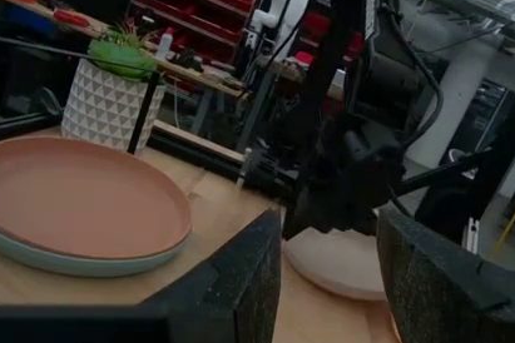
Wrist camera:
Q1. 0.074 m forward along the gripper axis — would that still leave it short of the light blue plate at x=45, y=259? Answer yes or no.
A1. Yes.

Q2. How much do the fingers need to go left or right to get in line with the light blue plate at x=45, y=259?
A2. 0.188 m left.

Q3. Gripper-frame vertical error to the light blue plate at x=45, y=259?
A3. 0.107 m down.

